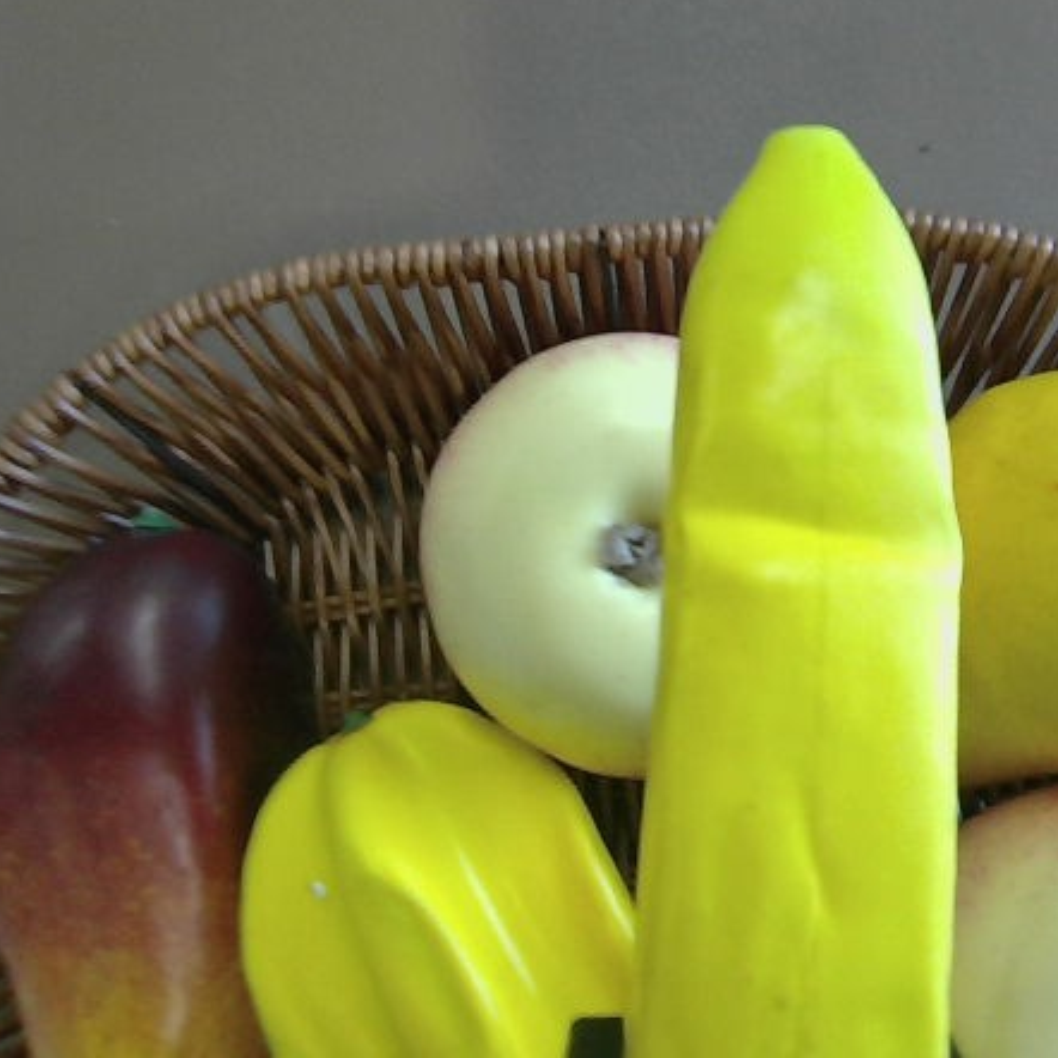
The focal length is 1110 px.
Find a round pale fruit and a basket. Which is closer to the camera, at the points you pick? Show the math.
Round pale fruit: pixel (546, 484), depth ≈ 20.1 cm
Basket: pixel (281, 410), depth ≈ 24.8 cm
Depths: 20.1 < 24.8
Closer to the camera: round pale fruit
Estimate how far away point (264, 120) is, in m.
0.30
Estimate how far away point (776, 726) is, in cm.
8.0
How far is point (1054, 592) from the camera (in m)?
0.18
